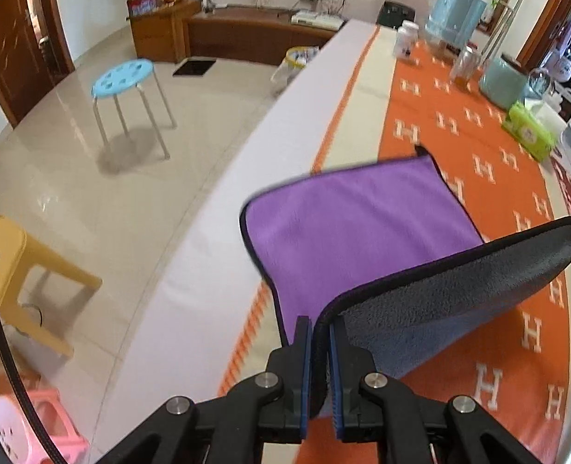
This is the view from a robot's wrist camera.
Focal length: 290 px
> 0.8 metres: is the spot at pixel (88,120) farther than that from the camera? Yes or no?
Yes.
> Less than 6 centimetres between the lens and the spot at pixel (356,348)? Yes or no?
No.
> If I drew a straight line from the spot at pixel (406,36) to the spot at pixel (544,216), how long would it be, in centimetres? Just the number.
50
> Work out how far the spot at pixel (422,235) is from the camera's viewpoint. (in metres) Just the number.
0.30
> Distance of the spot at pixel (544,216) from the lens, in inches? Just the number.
14
